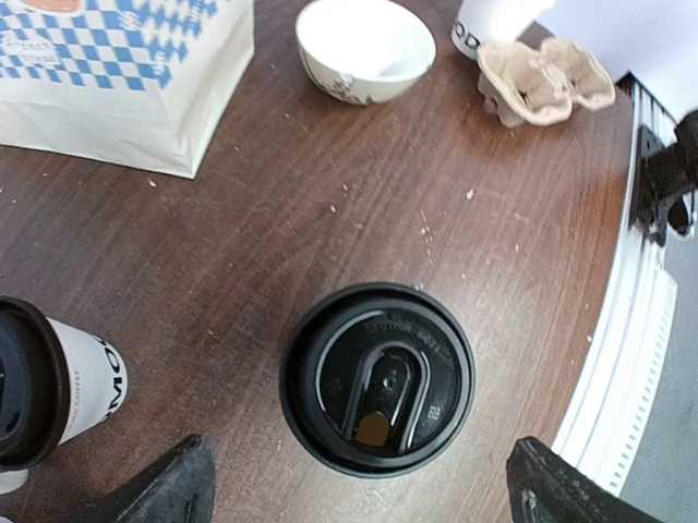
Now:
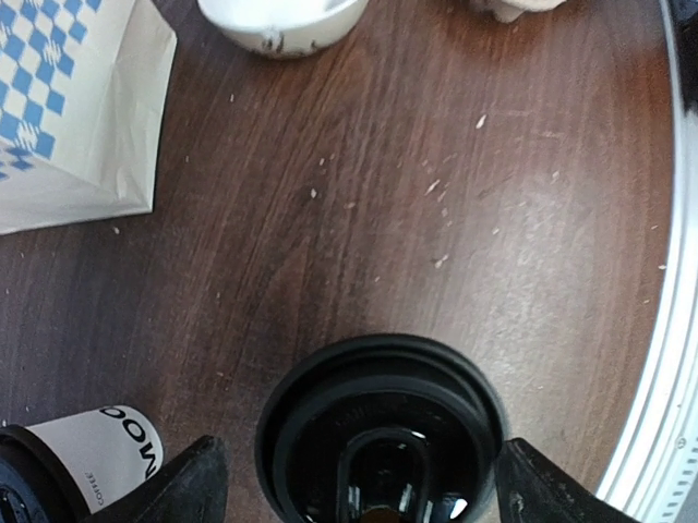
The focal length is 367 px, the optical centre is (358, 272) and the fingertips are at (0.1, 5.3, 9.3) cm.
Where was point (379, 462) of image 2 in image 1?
[387, 372]
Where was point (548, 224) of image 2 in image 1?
[504, 282]
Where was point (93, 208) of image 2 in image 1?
[147, 154]
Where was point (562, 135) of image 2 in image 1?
[528, 220]
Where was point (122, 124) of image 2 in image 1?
[201, 96]
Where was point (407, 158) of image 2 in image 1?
[409, 205]
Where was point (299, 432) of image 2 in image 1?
[337, 333]
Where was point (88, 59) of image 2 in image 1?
[209, 34]
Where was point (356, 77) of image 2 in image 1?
[386, 134]
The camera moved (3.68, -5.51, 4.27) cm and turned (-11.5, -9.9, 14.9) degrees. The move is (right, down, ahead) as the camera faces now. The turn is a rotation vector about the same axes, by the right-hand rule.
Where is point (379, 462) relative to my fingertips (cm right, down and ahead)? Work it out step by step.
In image 1: (387, 372)
Lens distortion: too large to triangulate
Depth ~ 10.2 cm
Right of the camera ~ 0.6 cm
Down from the camera ~ 5.8 cm
Offset = (right, down, depth) - fingertips = (0.6, 5.8, 10.2) - (0.1, 5.3, 9.3) = (0.5, 0.5, 0.9) cm
Is that point where the fingertips would close? maybe
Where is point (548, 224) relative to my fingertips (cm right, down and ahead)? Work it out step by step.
In image 1: (504, 282)
Lens distortion: significant, but it mostly cancels in the depth
Without the rotation = (504, 282) rotated by (11.5, 9.9, -14.9) degrees = (576, 154)
Disparity in y = 154 - 224 = -70 px
Pixels from centre = 154 - 272 = -118 px
Depth = (focal length * move down - pixels from centre * move ahead) / disparity = (367 * (-5.51) - (-118) * 4.27) / (-70) = (-2022.17 - (-503.86)) / (-70) = -1518.31 / (-70) = 21.7 cm
Right of the camera ~ 12.4 cm
Down from the camera ~ -3.1 cm
Offset = (right, down, depth) - fingertips = (12.4, -3.1, 21.7) - (0.1, 5.3, 9.3) = (12.3, -8.4, 12.4) cm
Is that point where the fingertips would close? no
